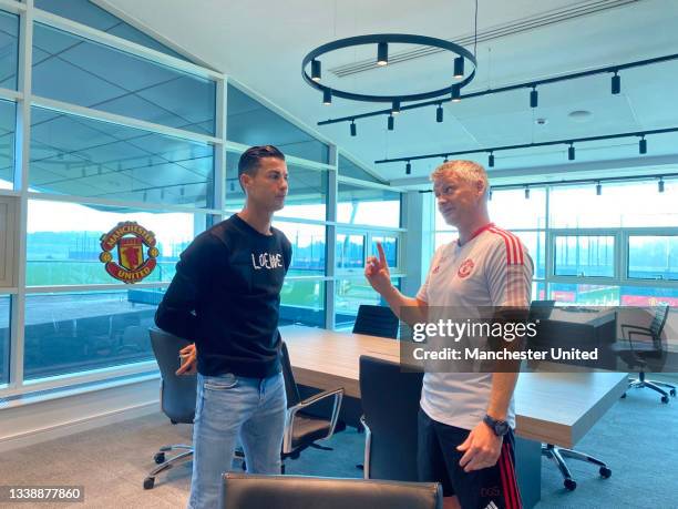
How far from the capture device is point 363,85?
4898mm

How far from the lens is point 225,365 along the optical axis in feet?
4.90

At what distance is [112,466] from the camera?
313 centimetres

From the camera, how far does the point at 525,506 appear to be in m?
2.60

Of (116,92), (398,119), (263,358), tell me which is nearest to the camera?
(263,358)

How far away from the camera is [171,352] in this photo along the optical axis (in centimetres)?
273

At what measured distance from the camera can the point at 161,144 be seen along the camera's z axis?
15.2ft

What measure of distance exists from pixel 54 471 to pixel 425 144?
5285 millimetres

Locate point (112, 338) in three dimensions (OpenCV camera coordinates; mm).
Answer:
(-2048, 761, 4266)

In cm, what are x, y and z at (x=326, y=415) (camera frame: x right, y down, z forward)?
(-8, 105, 309)

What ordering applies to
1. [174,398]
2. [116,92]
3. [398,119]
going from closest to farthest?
[174,398] < [116,92] < [398,119]

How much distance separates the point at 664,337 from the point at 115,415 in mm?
6150

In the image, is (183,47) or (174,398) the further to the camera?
(183,47)

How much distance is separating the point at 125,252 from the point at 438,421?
12.0 ft

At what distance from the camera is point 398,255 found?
8547mm

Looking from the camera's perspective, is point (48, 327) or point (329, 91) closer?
point (329, 91)

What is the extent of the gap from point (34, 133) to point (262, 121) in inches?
97.0

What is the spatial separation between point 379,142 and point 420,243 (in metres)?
2.46

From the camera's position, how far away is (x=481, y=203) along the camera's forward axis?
57.4 inches

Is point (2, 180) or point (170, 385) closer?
point (170, 385)

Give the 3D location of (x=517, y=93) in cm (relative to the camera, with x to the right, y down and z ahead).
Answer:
(176, -158, 464)

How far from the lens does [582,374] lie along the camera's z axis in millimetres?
2650

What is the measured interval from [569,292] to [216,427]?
717 cm
